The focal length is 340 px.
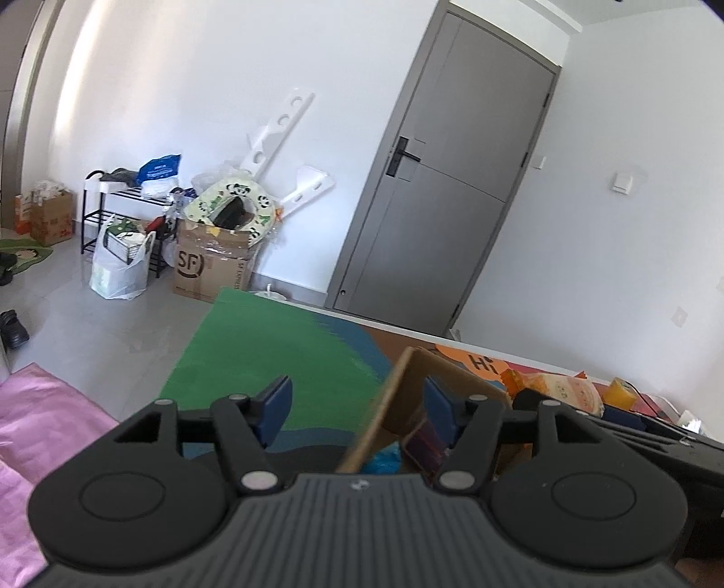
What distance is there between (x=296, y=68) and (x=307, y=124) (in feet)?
1.072

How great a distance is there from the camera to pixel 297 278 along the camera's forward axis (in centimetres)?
195.9

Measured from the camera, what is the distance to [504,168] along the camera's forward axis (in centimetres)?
175.5

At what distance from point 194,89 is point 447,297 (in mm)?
1976

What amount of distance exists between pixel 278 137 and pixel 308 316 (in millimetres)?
1387

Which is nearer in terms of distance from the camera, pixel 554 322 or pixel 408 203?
pixel 554 322

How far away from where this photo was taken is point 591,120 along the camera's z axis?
120.6cm

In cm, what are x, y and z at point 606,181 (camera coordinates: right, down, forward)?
(107.3, -52.7, 111.1)

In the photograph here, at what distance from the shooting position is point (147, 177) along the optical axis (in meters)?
1.455

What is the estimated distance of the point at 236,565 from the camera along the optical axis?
0.120ft

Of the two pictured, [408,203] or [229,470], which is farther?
[408,203]

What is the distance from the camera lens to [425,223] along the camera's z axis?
1883 mm

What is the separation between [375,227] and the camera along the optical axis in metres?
1.868

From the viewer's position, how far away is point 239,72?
1384mm

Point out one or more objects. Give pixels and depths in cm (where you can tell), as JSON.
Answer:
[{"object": "blue packet", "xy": [385, 459]}, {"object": "purple packet", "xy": [426, 446], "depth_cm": 26.4}, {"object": "cardboard box", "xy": [398, 407], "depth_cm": 30.4}, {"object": "colourful table mat", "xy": [272, 344], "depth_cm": 39.5}]

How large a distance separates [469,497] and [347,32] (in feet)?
6.364

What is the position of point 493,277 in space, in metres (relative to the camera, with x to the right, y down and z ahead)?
(0.785, -0.147, 1.867)

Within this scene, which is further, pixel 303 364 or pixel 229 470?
pixel 303 364
